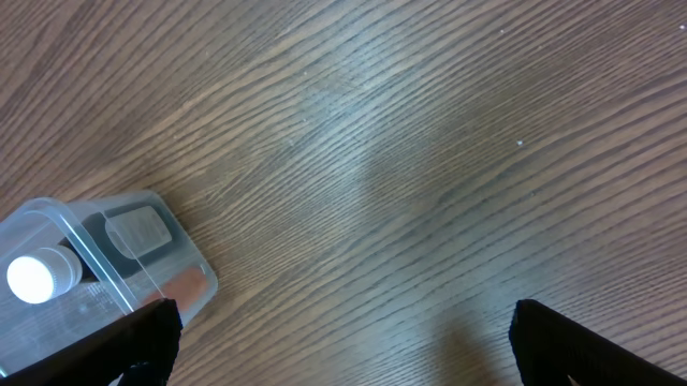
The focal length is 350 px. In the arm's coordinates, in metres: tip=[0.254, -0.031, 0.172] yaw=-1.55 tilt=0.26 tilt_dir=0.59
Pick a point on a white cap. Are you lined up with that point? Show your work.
White cap: pixel (44, 272)
Spot straight below the gripper: (375, 187)
Gap right in the image ≈ -0.184 m
Gap up in the image ≈ -0.034 m
Image right, in the arm's axes = (cos(yaw), sin(yaw)) = (cos(-1.55), sin(-1.55)) = (0.021, -1.000)
Image up, in the arm's axes = (-sin(yaw), cos(yaw)) = (1.000, 0.021)
Move = gap right × image right + gap up × image up = -0.184 × (0.021, -1.000) + (-0.034) × (1.000, 0.021) = (-0.038, 0.183) m
Goal = tip + move = (0.254, -0.031) + (-0.038, 0.183) = (0.216, 0.152) m
Length of the move = √((-0.038)² + 0.183²) = 0.187 m
Lined up (within 0.02 m)? 0.187 ≥ 0.02, so no
